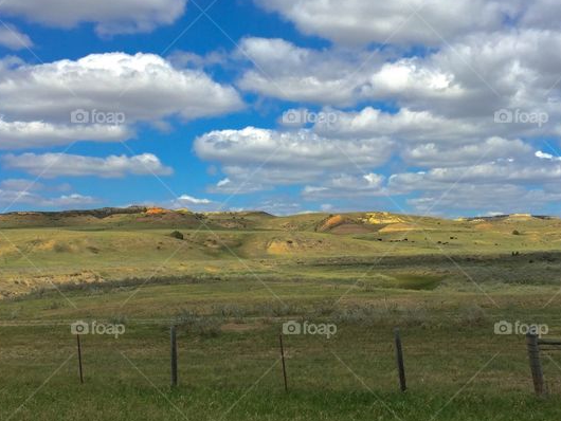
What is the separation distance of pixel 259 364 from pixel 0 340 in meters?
15.8

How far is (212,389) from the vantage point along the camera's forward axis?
19.8 metres

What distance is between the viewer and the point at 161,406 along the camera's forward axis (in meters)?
17.1

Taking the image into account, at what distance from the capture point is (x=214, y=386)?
20.8 m

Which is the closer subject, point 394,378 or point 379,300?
point 394,378

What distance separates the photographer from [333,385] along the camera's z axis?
68.6ft

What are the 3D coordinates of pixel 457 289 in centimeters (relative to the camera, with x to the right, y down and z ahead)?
(1528, 681, 6164)

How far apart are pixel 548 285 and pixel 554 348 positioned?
3745 centimetres

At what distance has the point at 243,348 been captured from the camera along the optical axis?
98.4 ft

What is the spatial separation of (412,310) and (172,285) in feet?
110

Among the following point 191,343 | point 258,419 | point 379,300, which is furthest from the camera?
point 379,300

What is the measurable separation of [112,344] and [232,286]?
3372cm

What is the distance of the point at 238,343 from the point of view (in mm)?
31467

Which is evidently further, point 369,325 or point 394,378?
point 369,325

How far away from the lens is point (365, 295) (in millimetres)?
55324

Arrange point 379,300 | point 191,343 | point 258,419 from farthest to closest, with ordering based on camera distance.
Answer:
point 379,300
point 191,343
point 258,419

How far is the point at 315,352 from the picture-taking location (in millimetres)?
28450

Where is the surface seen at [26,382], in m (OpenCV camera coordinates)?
(-7.94, 5.39, 22.72)

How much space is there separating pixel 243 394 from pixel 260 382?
3001 mm

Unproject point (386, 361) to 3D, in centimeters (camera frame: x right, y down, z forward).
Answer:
(375, 532, 2534)

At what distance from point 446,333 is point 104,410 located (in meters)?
19.4

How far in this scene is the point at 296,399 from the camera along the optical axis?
692 inches
